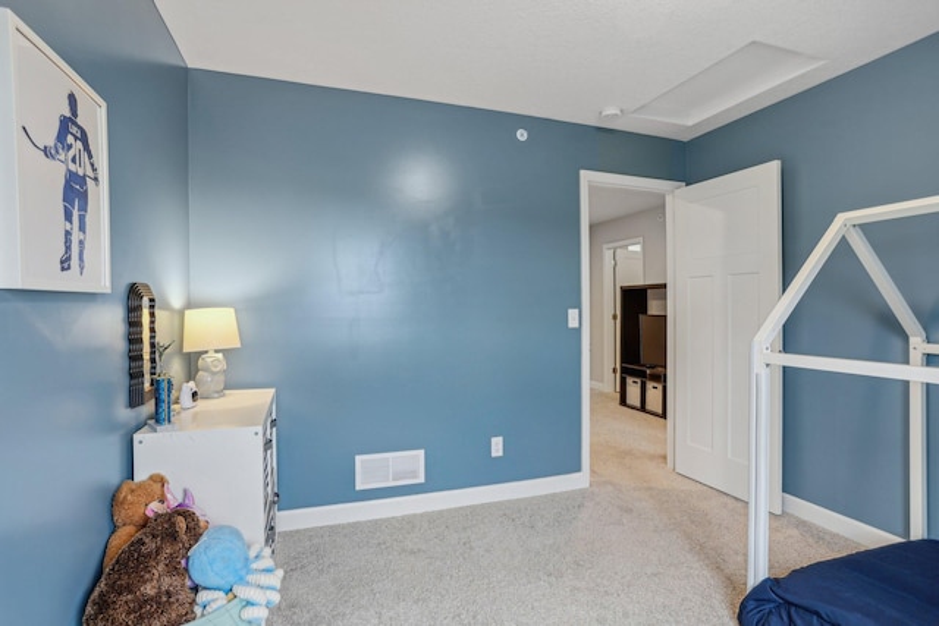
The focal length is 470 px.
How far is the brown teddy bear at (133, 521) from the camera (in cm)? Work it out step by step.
Opposite edges: (167, 479), (102, 566)
True span ≈ 32.4 cm
Apparent span = √((167 − 102)² + (566 − 479)²) = 109 px
Depth = focal length × true span / apparent span = 470 × 32.4 / 109 = 139.7 cm
